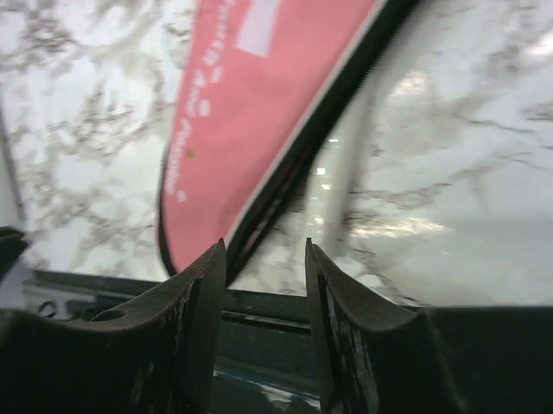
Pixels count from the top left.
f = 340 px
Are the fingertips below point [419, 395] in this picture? no
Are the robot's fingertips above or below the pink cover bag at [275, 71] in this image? below
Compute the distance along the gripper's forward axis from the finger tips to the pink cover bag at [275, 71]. about 0.109m
